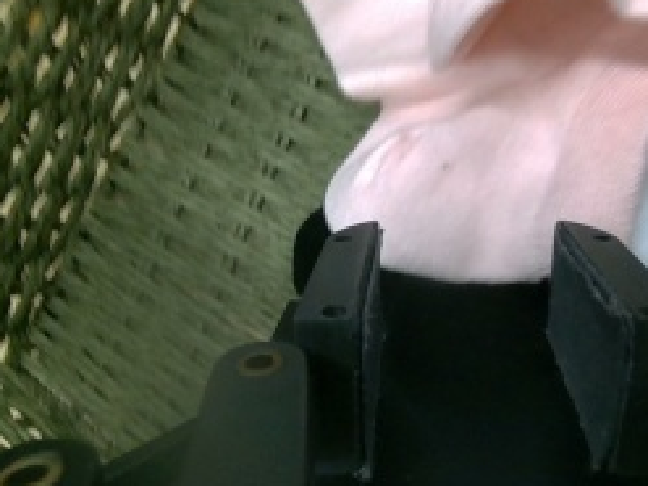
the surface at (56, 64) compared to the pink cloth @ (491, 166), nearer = The pink cloth @ (491, 166).
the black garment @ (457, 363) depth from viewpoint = 137 mm.
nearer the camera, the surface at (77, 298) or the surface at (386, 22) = The surface at (386, 22).
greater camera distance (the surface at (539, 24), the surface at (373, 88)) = The surface at (373, 88).
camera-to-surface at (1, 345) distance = 213 mm.
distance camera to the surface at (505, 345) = 133 mm.
